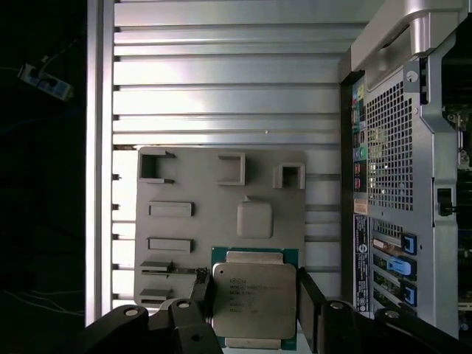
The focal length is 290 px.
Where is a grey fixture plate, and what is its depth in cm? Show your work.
Position in the image: (191, 243)
Edge pixels: (136, 226), (305, 230)
Apparent size = sqrt((305 - 136)**2 + (230 - 226)**2) = 169 px
Real size ~ 21.8 cm
Depth = focal length * real size / apparent size = 290 * 21.8 / 169 = 37.4 cm
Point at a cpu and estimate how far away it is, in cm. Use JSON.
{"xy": [255, 298], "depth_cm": 14.9}
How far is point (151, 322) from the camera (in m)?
0.107
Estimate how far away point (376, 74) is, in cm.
30.0
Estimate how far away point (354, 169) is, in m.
0.355
